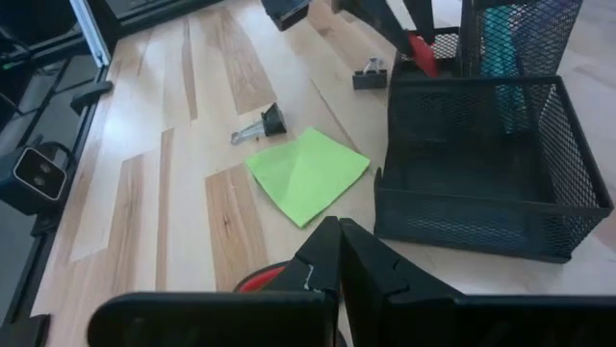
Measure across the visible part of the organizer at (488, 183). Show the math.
True size ≈ 11.2 cm
Edge pixels: (485, 252), (510, 78)
Size in the image = √((510 - 485)² + (252 - 78)²) = 176 px
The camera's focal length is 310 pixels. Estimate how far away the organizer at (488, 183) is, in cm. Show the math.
Distance from the camera = focal length · true size / size in the image = 310 · 11.2 / 176 = 19.7 cm
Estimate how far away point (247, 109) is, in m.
0.34
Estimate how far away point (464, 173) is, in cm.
22.2
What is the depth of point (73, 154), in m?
0.36
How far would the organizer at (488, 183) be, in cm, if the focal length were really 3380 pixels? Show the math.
Distance from the camera = focal length · true size / size in the image = 3380 · 11.2 / 176 = 215.1 cm
